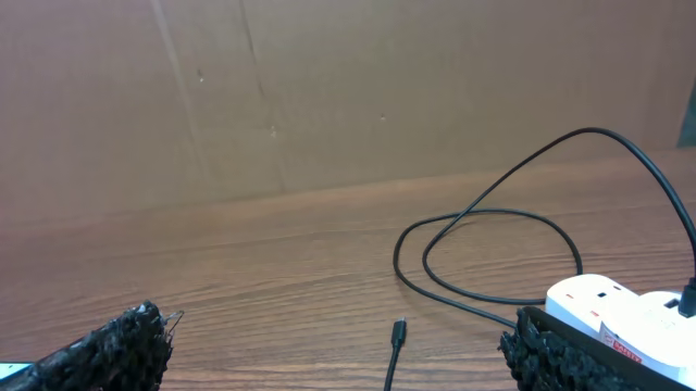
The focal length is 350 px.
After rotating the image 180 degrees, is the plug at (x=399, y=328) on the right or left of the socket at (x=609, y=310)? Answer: right
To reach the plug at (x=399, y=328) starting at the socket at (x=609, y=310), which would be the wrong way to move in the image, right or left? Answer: right
